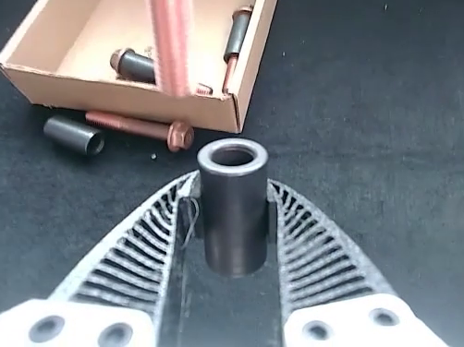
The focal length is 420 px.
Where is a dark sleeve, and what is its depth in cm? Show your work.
Pixel: (231, 205)
Endpoints: (232, 137), (232, 276)
Apparent size = 276 - 137 = 139 px
Actual size ≈ 4.2 cm
Distance from the camera = focal length * actual size / apparent size = 420 * 4.2 / 139 = 12.7 cm
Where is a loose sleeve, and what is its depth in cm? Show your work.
Pixel: (74, 134)
Endpoints: (45, 125), (103, 146)
Apparent size = sqrt((103 - 45)^2 + (146 - 125)^2) = 62 px
Actual size ≈ 3.8 cm
Distance from the camera = focal length * actual size / apparent size = 420 * 3.8 / 62 = 25.7 cm
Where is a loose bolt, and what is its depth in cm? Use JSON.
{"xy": [137, 126], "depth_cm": 26.6}
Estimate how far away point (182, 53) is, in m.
0.084
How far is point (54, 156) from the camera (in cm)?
27.0
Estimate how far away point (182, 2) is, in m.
0.082
